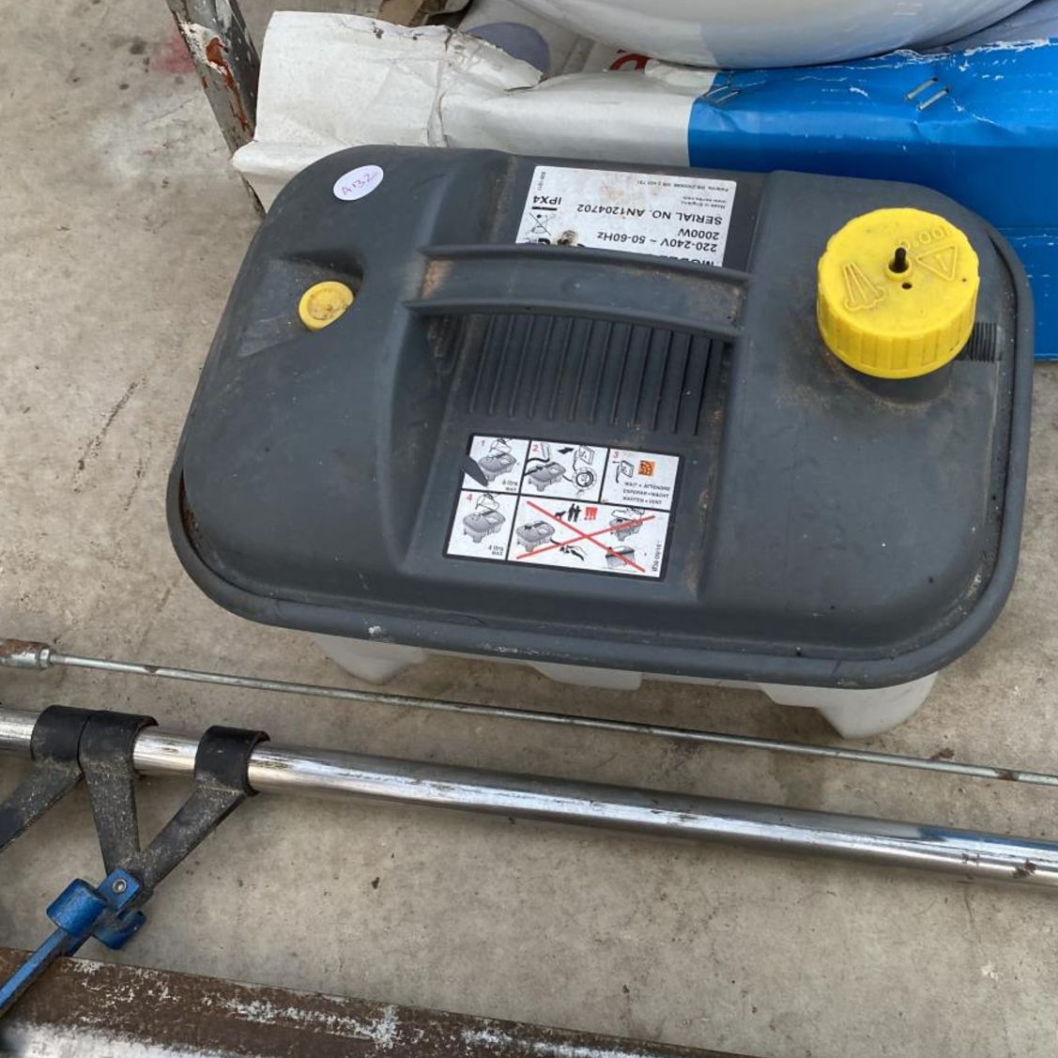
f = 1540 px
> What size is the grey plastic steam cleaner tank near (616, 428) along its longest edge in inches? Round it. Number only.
13
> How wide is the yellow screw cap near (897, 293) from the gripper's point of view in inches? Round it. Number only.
3
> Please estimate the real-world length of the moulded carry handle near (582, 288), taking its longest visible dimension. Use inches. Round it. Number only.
5
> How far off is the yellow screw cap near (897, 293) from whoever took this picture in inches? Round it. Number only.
24
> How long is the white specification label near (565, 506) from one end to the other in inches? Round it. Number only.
3
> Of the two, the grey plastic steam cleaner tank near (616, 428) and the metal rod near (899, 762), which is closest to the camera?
grey plastic steam cleaner tank
